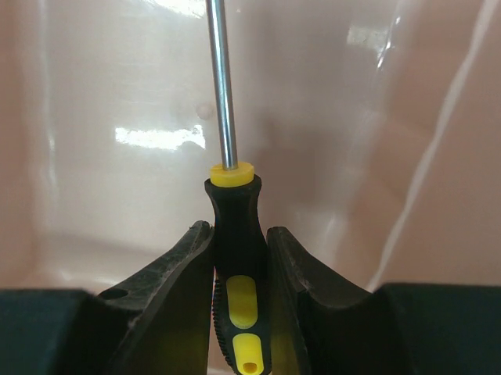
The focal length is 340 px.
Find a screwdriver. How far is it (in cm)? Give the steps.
Pixel: (232, 187)
Endpoints: (205, 189), (260, 186)
Size in the image = √((260 - 205)² + (189 - 186)²) = 55 px
True size ≈ 2.0 cm
Depth = focal length × true size / size in the image = 340 × 2.0 / 55 = 12.4 cm
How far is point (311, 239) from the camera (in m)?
0.192
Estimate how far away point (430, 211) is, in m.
0.128
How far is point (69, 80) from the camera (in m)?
0.156
